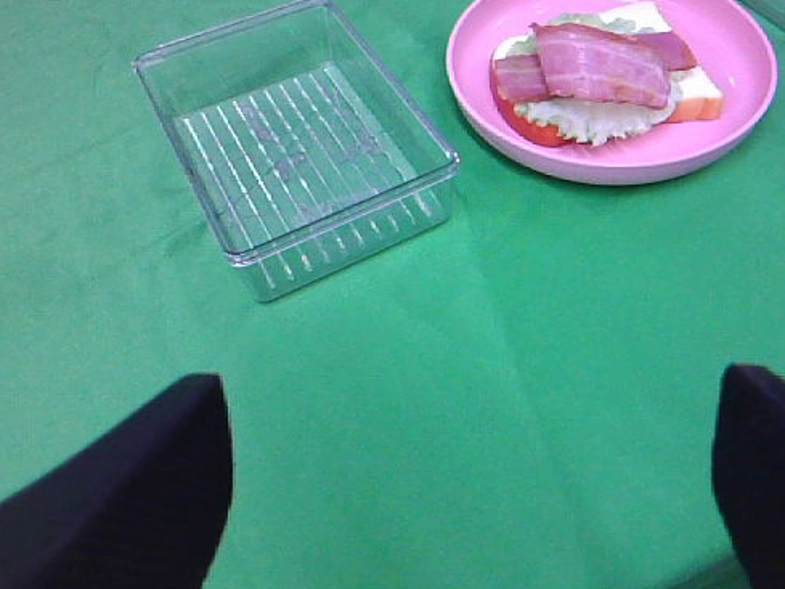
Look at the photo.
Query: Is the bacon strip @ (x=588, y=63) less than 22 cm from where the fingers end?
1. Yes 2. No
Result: 2.
